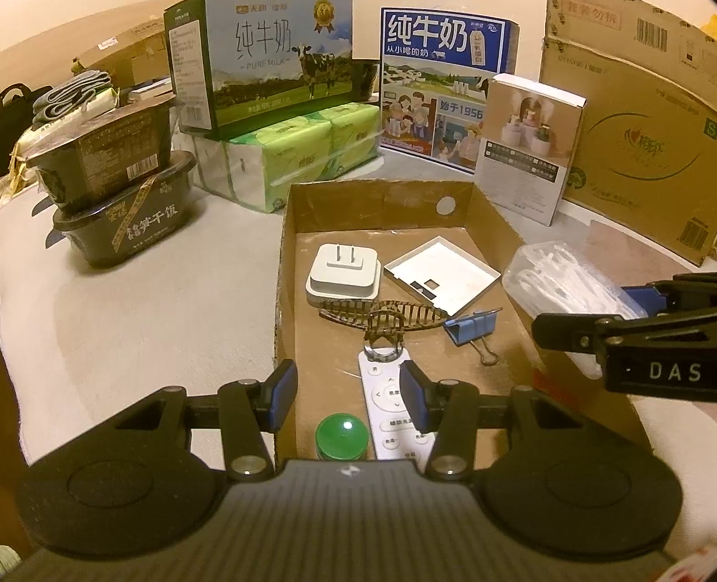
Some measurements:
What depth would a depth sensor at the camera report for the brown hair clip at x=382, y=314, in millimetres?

Roughly 283mm.

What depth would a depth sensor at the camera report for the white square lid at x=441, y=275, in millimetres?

Roughly 332mm.

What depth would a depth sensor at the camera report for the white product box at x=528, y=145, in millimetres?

Roughly 381mm.

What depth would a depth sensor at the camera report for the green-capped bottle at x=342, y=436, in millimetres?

Roughly 179mm.

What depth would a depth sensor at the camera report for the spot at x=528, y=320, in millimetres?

Roughly 279mm.

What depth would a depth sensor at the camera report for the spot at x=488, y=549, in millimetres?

Roughly 39mm.

